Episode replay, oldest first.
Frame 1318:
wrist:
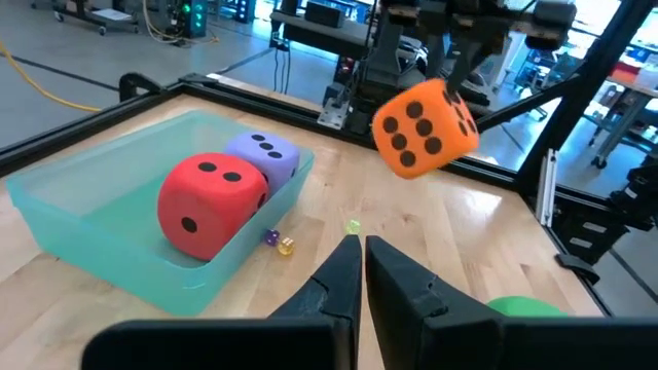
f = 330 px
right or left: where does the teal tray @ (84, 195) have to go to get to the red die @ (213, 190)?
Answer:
right
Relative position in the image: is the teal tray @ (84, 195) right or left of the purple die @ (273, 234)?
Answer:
left
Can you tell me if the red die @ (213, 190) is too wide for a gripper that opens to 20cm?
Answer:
no
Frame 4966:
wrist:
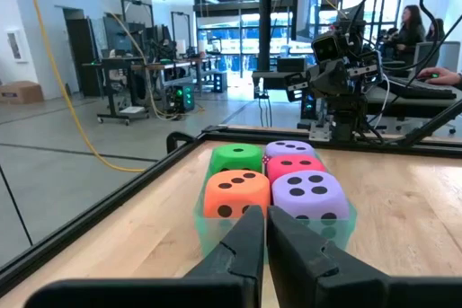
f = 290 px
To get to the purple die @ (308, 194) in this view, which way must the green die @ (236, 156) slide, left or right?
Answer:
right
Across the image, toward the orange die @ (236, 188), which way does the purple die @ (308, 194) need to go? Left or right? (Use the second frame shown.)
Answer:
left
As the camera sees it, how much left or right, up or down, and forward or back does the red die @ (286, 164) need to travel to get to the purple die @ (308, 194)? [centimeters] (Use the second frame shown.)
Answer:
0.8cm to the right, 3.3cm down, 9.9cm back
